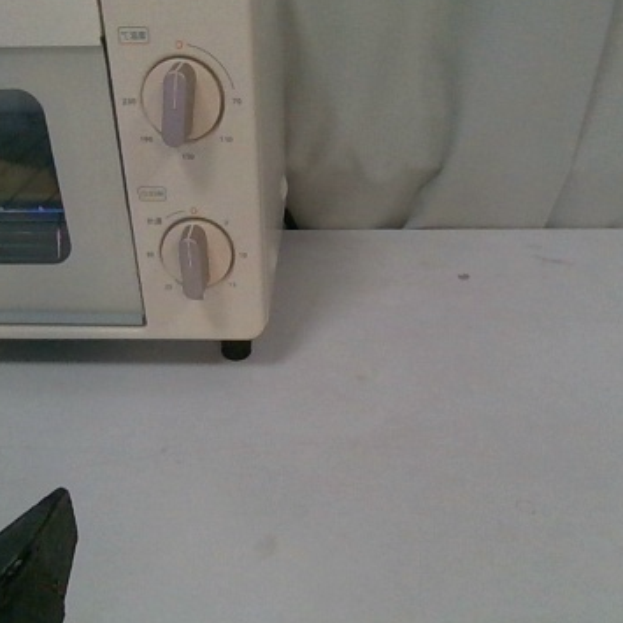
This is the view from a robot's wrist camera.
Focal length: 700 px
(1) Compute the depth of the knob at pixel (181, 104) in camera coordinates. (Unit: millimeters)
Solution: 303 mm.
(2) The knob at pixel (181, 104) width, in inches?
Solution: 1.4 in.
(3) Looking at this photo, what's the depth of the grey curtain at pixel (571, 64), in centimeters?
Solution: 49.6 cm.
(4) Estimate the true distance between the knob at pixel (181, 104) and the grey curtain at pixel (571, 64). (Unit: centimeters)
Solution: 32.9 cm.
